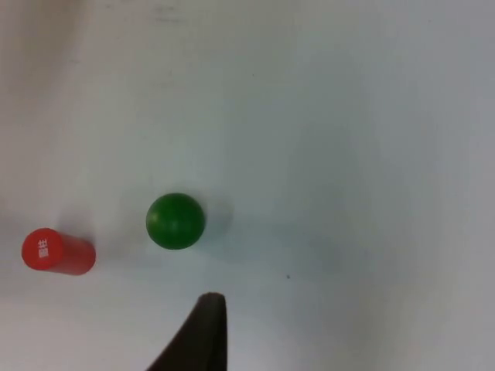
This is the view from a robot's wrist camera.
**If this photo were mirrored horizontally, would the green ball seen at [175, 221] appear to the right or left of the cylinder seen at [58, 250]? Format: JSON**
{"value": "left"}

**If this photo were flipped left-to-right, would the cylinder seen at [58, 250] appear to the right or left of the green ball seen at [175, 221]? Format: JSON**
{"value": "right"}

